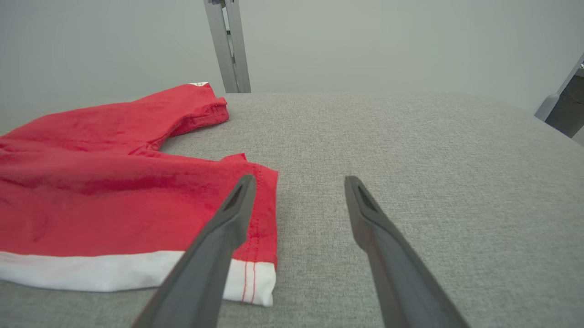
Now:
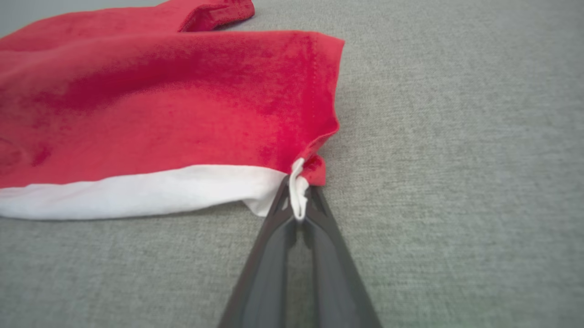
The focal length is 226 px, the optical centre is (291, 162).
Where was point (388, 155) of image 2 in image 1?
[302, 251]
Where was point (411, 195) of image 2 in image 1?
[311, 282]
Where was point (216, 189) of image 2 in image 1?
hidden
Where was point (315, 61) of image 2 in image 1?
[259, 184]
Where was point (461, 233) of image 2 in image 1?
[336, 310]
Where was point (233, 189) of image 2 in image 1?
hidden
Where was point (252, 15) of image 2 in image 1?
[227, 120]
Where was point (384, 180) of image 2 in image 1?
[297, 270]
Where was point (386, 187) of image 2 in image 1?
[297, 275]
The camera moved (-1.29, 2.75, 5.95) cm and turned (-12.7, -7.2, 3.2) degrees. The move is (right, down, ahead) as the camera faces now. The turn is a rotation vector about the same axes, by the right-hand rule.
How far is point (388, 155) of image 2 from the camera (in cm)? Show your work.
In image 1: (302, 251)
Lens distortion: small
With the camera's turn undone = (302, 251) rotated by (12.7, 7.2, -3.2) degrees = (333, 196)
Disparity in x = 333 - 388 = -55 px
Pixels from centre = 333 - 291 = 42 px
Depth = (focal length × move right - pixels from centre × move ahead) / disparity = (226 × (-1.29) - 42 × 5.95) / (-55) = (-291.54 - 249.9) / (-55) = -541.44 / (-55) = 9.8 cm
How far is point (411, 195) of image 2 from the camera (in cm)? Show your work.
In image 1: (311, 282)
Lens distortion: small
With the camera's turn undone = (311, 282) rotated by (12.7, 7.2, -3.2) degrees = (342, 223)
Disparity in x = 342 - 411 = -69 px
Pixels from centre = 342 - 291 = 51 px
Depth = (focal length × move right - pixels from centre × move ahead) / disparity = (226 × (-1.29) - 51 × 5.95) / (-69) = (-291.54 - 303.45) / (-69) = -594.99 / (-69) = 8.6 cm
